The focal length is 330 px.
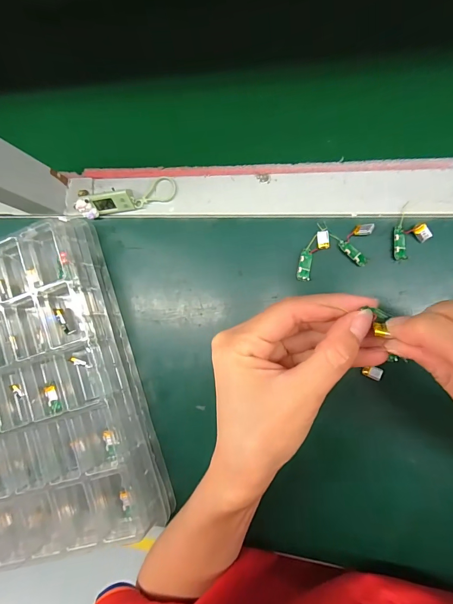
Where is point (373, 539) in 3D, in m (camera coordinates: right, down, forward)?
(0.120, 0.193, 0.270)

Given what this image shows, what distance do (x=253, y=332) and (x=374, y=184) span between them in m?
0.201

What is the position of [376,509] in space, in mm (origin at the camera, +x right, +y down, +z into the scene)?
(123, 171, 273)

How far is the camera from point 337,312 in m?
0.174

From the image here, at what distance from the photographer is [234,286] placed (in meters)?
0.315

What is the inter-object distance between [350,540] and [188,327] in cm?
22.5

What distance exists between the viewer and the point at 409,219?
11.00 inches

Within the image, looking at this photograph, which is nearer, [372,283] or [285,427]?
[285,427]

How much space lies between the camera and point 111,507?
1.020 feet

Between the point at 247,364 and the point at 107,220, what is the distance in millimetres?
246

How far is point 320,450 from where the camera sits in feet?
0.942

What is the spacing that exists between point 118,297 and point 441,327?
28.4 centimetres

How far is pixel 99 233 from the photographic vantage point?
34.4 cm

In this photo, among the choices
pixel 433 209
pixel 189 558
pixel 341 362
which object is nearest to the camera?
pixel 341 362

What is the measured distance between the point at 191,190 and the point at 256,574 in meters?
0.335

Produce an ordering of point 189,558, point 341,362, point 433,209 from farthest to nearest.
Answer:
point 433,209 > point 189,558 > point 341,362

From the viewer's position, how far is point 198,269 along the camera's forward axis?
32.1 centimetres

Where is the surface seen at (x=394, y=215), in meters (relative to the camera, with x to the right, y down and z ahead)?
(0.143, -0.073, 0.282)

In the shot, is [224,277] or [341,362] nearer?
[341,362]

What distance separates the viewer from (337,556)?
0.272m

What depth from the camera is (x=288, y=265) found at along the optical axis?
30.0cm

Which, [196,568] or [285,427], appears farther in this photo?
[196,568]

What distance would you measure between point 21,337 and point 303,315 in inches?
11.20
